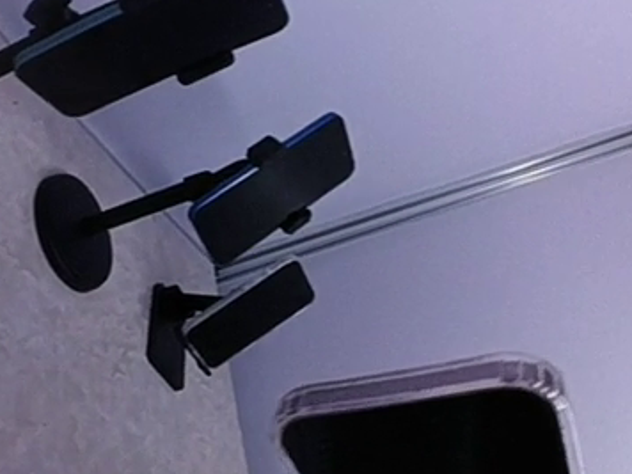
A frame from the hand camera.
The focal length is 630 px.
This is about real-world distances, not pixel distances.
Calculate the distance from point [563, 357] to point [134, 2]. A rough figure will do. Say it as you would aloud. Seventy-seven centimetres.
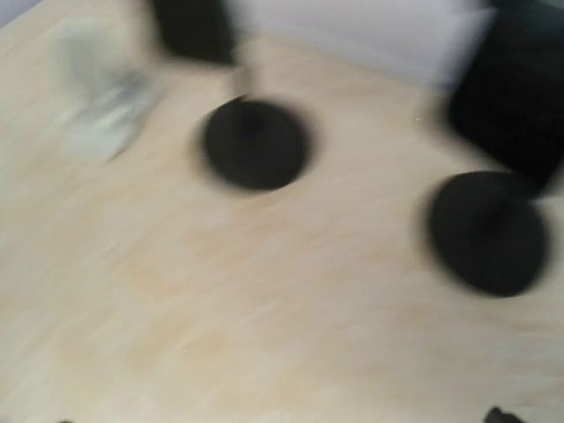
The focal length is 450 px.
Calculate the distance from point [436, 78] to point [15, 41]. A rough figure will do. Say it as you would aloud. Fifty-six centimetres.
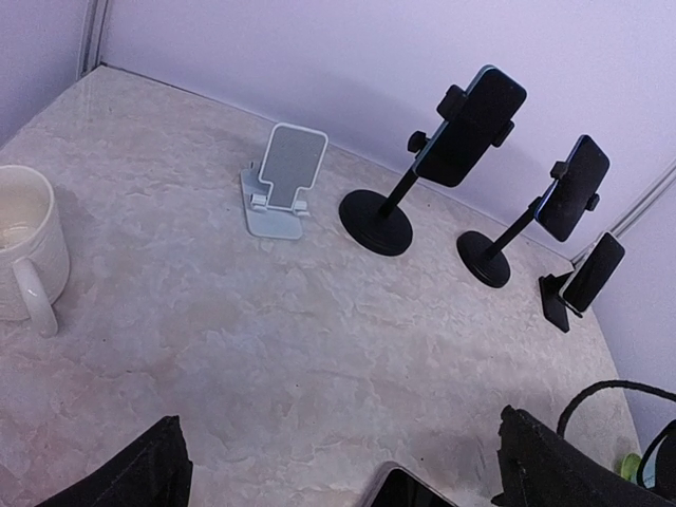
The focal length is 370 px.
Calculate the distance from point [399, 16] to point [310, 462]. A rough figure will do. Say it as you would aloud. Fifty-eight centimetres.
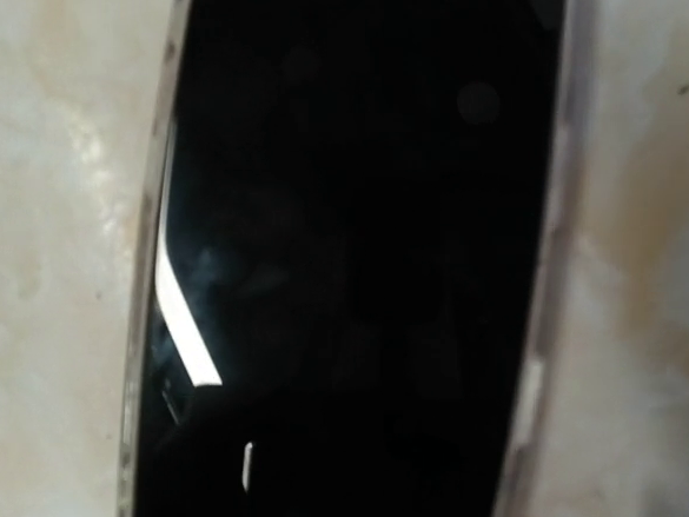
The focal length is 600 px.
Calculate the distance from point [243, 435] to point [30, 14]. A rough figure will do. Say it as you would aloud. Ten centimetres.
